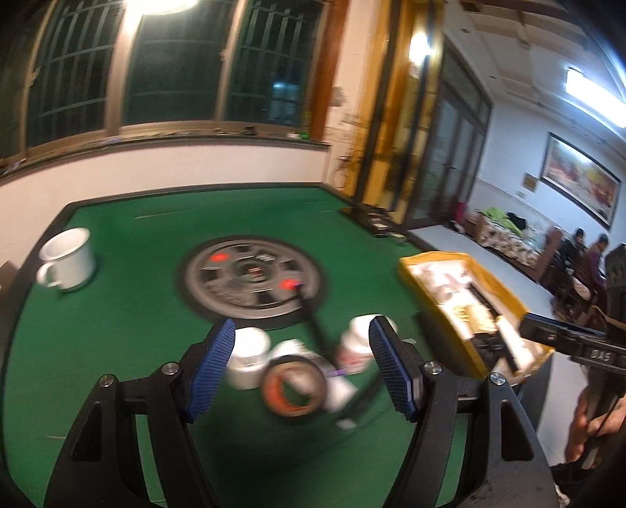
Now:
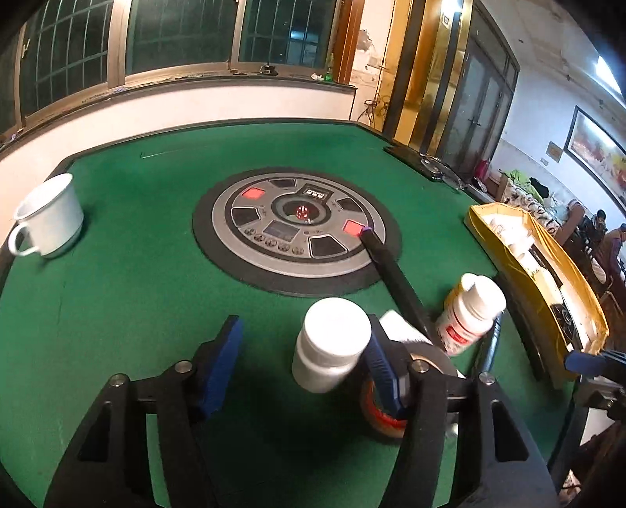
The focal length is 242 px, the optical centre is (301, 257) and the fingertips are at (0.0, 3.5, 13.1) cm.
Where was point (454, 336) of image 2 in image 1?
[347, 358]
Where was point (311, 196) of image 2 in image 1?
[261, 260]
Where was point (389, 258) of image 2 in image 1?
[313, 305]
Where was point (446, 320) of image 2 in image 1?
[342, 347]
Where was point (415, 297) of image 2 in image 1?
[326, 332]
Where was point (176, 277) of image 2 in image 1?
[161, 315]
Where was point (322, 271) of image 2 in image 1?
[259, 314]
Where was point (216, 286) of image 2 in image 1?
[186, 322]
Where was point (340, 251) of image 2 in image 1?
[275, 301]
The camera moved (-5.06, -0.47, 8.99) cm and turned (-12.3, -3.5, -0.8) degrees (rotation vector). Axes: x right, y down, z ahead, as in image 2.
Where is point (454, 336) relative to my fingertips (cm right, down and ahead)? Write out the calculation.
In image 1: (347, 358)
Lens distortion: too large to triangulate
Depth by eye ≈ 13.9 cm
Right of the camera ≈ 10.8 cm
Down from the camera ≈ 5.6 cm
From the fingertips = (right, down, depth) − fingertips = (10.8, 5.6, 13.9) − (0.0, 3.5, 13.1) = (10.8, 2.1, 0.8) cm
Is that point where the fingertips would close? no
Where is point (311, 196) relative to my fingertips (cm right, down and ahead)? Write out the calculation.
In image 1: (261, 260)
Lens distortion: small
Corrected for the turn = (261, 260) rotated by (12.3, 3.5, 0.8) degrees = (276, 207)
Shift in x = 276 − 311 = -35 px
Pixels from centre = 276 − 301 = -25 px
Depth = (focal length × move right − pixels from centre × move ahead) ÷ shift = (242 × (-5.06) − (-25) × 8.99) ÷ (-35) = (-1224.52 − (-224.75)) ÷ (-35) = -999.77 ÷ (-35) = 28.6 cm
Right of the camera = (x − centre x) × depth ÷ focal length = (311 − 301) × 28.6 ÷ 242 = 1.2 cm
Down from the camera = (y − centre y) × depth ÷ focal length = (196 − 257) × 28.6 ÷ 242 = -7.2 cm
From the fingertips = (right, down, depth) − fingertips = (1.2, -7.2, 28.6) − (0.0, 3.5, 13.1) = (1.2, -10.7, 15.5) cm
Is that point where the fingertips would close? no
